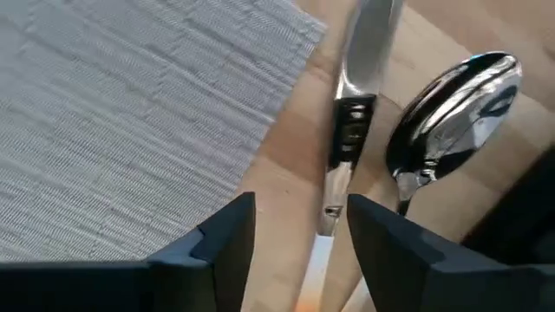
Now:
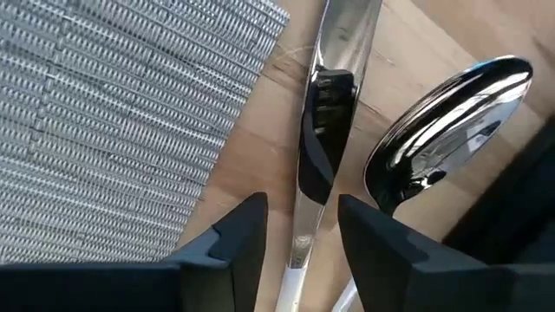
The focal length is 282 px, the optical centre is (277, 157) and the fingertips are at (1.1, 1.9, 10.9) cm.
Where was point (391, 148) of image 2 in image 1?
[404, 131]
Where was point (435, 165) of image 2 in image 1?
[447, 148]
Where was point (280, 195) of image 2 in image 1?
[314, 168]
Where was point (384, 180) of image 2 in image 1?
[402, 160]
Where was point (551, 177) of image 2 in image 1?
out of view
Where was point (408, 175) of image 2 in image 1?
[423, 156]
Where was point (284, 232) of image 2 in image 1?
[316, 201]
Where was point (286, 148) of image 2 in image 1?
[322, 129]
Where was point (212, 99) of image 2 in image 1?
[267, 84]
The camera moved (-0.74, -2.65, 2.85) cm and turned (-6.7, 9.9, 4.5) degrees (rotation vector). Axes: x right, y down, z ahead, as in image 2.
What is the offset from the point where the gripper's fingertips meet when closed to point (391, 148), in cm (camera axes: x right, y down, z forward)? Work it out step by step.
Match in image 1: (404, 131)
Lens distortion: small
Corrected for the turn = (404, 131) rotated by (6.7, -9.9, -4.5) degrees = (347, 92)
Parallax in y = 92 − 148 = -56 px
Pixels from centre = 92 − 157 = -65 px
Depth = (focal length × move down − pixels from centre × move ahead) / parallax = (282 × (-2.65) − (-65) × 2.85) / (-56) = (-747.3 − (-185.25)) / (-56) = -562.05 / (-56) = 10.0 cm
Right of the camera = (x − centre x) × depth / focal length = (391 − 277) × 10.0 / 282 = 4.0 cm
Down from the camera = (y − centre y) × depth / focal length = (148 − 157) × 10.0 / 282 = -0.3 cm
Offset = (right, down, depth) − fingertips = (4.0, -0.3, 10.0) − (1.1, 1.9, 10.9) = (2.9, -2.2, -0.9) cm
Would the fingertips close on that exact spot? no
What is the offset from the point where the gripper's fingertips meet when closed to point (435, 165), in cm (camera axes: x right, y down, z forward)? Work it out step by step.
Match in image 1: (447, 148)
Lens distortion: small
Corrected for the turn = (447, 148) rotated by (6.7, -9.9, -4.5) degrees = (386, 106)
Parallax in y = 106 − 165 = -59 px
Pixels from centre = 106 − 157 = -51 px
Depth = (focal length × move down − pixels from centre × move ahead) / parallax = (282 × (-2.65) − (-51) × 2.85) / (-59) = (-747.3 − (-145.35)) / (-59) = -601.95 / (-59) = 10.2 cm
Right of the camera = (x − centre x) × depth / focal length = (435 − 277) × 10.2 / 282 = 5.7 cm
Down from the camera = (y − centre y) × depth / focal length = (165 − 157) × 10.2 / 282 = 0.3 cm
Offset = (right, down, depth) − fingertips = (5.7, 0.3, 10.2) − (1.1, 1.9, 10.9) = (4.6, -1.6, -0.7) cm
Would the fingertips close on that exact spot? maybe
